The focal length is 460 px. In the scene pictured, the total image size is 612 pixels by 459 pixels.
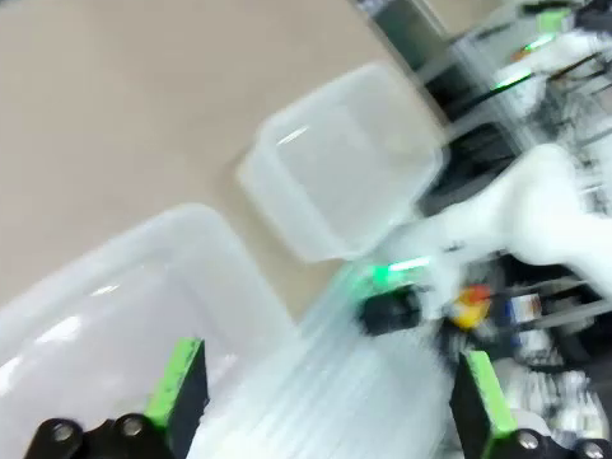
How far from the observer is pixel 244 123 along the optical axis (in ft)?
2.157

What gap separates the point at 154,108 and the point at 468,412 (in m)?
0.562

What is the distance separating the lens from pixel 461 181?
7.115 ft

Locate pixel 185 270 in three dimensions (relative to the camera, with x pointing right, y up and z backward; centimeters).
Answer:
(-14.4, -4.8, -53.7)

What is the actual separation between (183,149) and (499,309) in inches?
31.90

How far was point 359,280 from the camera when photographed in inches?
35.35

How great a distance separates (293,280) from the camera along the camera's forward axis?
626 mm

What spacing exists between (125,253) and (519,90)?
5.622ft

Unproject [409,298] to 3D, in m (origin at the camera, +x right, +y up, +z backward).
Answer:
(0.190, -0.126, -0.832)

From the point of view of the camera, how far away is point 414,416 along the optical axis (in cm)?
87.5

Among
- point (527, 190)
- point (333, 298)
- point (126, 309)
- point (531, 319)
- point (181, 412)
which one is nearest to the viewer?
point (181, 412)

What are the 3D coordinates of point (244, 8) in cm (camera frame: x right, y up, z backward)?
(-10.6, 38.5, -73.7)

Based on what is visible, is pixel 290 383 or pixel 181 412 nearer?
pixel 181 412

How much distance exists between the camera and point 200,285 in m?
0.542

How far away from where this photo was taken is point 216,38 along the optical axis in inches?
26.69

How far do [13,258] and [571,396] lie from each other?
1.276 m

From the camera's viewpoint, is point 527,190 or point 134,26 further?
point 527,190

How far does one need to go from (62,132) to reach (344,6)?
67.2 cm

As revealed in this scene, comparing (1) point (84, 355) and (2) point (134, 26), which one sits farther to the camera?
(2) point (134, 26)

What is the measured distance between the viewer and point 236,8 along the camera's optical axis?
724 mm

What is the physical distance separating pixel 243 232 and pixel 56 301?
258mm

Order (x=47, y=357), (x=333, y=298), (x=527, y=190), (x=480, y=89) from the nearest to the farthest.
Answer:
(x=47, y=357) < (x=527, y=190) < (x=333, y=298) < (x=480, y=89)

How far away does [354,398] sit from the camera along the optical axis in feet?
2.633
